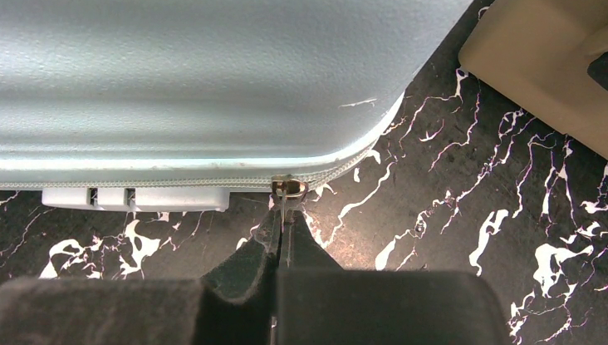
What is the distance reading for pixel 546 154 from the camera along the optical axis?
0.965 feet

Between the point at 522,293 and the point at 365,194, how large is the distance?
0.140m

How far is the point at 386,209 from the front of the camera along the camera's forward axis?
0.897 ft

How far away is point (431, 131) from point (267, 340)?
10.26 inches

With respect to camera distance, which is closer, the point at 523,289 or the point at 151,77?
the point at 151,77

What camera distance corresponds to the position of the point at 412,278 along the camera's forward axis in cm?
3.3

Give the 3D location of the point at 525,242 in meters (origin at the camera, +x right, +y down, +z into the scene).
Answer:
(0.172, 0.054, 0.278)

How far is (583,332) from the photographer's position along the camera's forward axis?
0.268 meters

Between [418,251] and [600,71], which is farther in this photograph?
[418,251]

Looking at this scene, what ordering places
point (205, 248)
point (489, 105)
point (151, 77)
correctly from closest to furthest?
point (151, 77)
point (205, 248)
point (489, 105)

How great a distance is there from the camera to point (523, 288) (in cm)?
27.1

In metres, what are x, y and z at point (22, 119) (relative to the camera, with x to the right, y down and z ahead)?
(-0.078, -0.015, 0.098)

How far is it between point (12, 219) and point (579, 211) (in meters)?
0.428

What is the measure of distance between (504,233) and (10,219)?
0.363 metres

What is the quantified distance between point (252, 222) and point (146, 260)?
7.9 centimetres

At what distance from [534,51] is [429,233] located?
142 millimetres

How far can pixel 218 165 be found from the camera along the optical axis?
0.126 m

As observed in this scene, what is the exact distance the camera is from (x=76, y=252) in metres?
0.248

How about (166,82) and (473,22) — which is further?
(473,22)

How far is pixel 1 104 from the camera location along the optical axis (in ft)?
0.302

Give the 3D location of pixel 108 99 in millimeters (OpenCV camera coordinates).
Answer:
(-51, -19, 92)

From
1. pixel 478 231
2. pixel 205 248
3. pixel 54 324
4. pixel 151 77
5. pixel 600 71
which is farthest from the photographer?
pixel 478 231

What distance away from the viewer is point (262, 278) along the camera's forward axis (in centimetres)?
7.6
